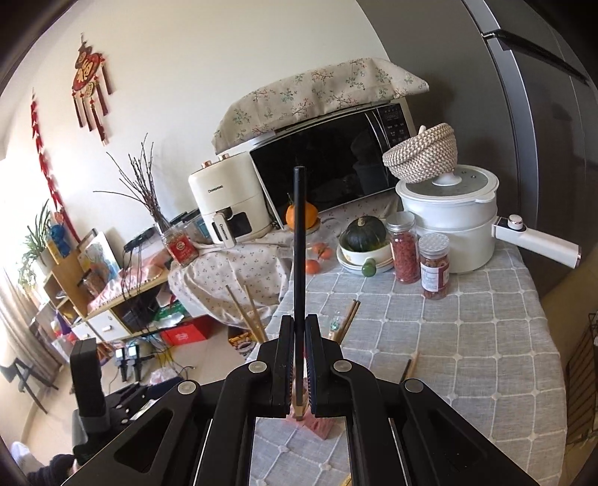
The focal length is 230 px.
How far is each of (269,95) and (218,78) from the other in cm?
45.9

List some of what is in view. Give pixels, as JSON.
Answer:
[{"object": "black chopstick", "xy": [299, 239]}]

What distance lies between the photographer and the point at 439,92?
46.7cm

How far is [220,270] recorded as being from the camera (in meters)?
0.74

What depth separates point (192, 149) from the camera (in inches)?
32.18

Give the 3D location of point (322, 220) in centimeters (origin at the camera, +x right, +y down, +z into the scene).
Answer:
(6.3, -12.3, 65.0)

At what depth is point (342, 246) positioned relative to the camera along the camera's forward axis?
539 millimetres

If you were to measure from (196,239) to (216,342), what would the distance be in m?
0.51

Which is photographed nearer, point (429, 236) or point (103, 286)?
point (429, 236)

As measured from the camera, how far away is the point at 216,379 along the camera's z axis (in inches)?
32.17

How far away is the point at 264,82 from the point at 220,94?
0.610 ft

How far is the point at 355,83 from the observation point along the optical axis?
44.2cm

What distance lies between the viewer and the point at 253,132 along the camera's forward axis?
49.0cm

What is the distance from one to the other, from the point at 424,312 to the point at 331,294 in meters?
0.22

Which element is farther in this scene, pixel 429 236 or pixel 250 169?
pixel 250 169

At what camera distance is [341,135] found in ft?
1.75

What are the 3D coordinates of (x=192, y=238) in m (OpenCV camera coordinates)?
(-0.413, -0.094, 0.807)

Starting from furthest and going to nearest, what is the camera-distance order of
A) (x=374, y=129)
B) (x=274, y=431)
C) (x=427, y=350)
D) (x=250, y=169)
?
(x=250, y=169) > (x=374, y=129) > (x=427, y=350) > (x=274, y=431)
